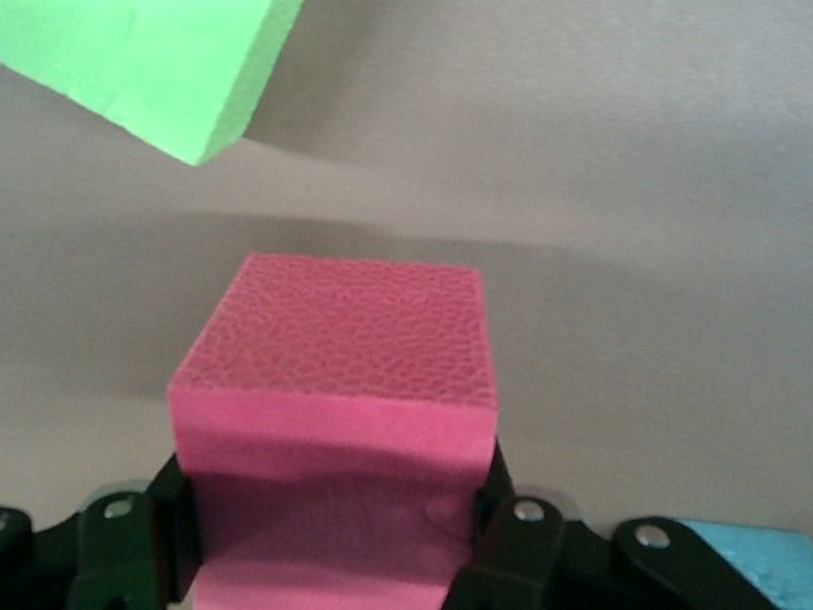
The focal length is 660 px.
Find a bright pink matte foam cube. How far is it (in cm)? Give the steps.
Location: (333, 396)
Edge pixels: (176, 438), (493, 438)
Size in pixels = 493 - 176 = 317 px
Real size ≈ 5.9 cm
Distance = focal length · real size / size in pixels = 660 · 5.9 / 317 = 12.3 cm
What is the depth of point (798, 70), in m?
0.22
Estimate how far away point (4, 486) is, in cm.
25.3
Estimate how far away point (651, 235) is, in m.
0.23
